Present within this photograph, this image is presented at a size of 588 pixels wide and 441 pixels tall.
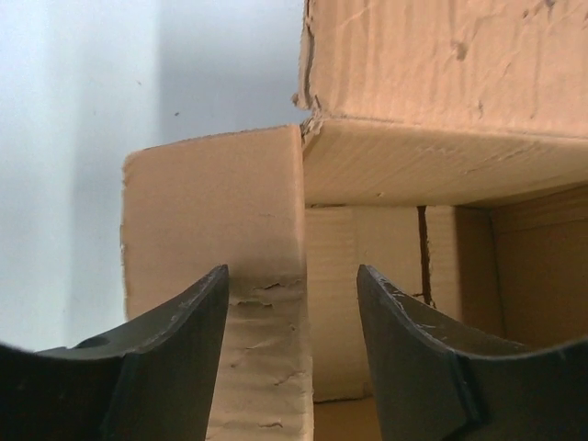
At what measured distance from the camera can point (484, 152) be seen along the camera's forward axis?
8.06 inches

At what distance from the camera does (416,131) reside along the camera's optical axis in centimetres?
17.7

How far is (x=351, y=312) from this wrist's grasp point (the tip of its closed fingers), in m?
0.202

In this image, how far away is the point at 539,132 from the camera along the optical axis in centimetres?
19.0

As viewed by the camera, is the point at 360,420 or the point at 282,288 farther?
the point at 360,420

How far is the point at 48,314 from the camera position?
0.287 meters

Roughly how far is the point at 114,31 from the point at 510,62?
336 mm

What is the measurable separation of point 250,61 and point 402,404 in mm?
352

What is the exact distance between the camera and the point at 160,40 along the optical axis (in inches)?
13.42

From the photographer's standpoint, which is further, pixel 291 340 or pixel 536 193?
pixel 536 193

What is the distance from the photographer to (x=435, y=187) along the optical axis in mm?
289

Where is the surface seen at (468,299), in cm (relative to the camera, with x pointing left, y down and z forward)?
(-17.6, 7.4, 36.3)

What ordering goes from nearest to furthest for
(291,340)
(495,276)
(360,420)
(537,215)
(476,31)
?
1. (291,340)
2. (476,31)
3. (360,420)
4. (537,215)
5. (495,276)

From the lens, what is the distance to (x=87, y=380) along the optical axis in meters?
0.049

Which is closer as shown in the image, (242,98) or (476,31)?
(476,31)

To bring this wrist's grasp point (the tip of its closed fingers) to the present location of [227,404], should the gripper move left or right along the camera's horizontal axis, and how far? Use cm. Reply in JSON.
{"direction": "left", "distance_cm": 2.5}

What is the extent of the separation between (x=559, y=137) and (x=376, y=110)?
0.110 m

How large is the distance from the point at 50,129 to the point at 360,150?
27.8cm

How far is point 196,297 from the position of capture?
0.345 ft

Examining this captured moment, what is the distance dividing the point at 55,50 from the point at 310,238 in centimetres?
28.8

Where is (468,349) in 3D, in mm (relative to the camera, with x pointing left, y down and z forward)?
(-30, 22, 63)

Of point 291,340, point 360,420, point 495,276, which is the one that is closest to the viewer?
point 291,340

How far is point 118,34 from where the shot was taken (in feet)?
1.093

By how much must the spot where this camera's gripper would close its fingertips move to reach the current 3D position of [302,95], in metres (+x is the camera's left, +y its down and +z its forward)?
(-0.005, -0.079, 0.016)

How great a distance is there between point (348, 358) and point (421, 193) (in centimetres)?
16.2

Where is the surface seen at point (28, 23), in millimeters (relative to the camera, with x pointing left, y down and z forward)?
(241, -185, 318)

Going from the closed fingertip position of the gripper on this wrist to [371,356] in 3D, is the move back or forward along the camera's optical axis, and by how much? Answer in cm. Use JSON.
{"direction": "back", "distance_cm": 2.8}
